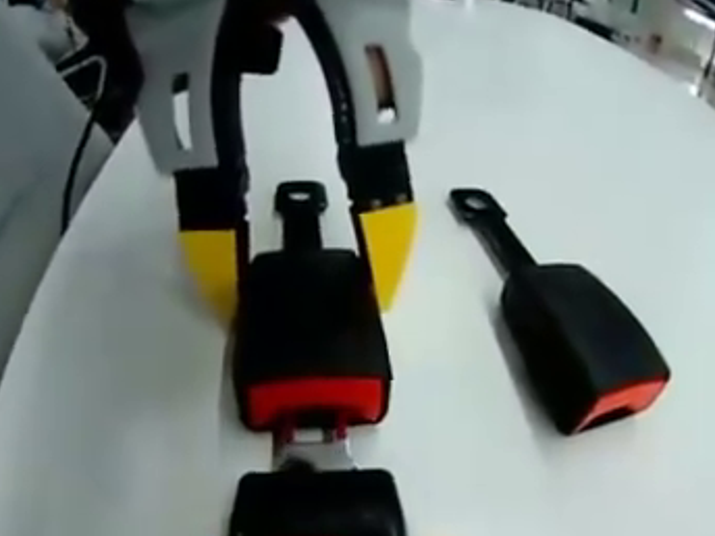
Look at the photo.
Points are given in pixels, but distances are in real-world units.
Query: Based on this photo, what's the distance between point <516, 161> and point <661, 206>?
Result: 136 mm
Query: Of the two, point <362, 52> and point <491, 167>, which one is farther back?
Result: point <491, 167>
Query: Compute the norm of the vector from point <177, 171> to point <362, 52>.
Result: 73 mm
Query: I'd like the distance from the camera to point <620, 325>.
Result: 153 mm
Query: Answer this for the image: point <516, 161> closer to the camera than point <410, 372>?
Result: no
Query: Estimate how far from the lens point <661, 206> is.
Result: 301 mm
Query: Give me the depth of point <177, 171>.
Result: 141 mm
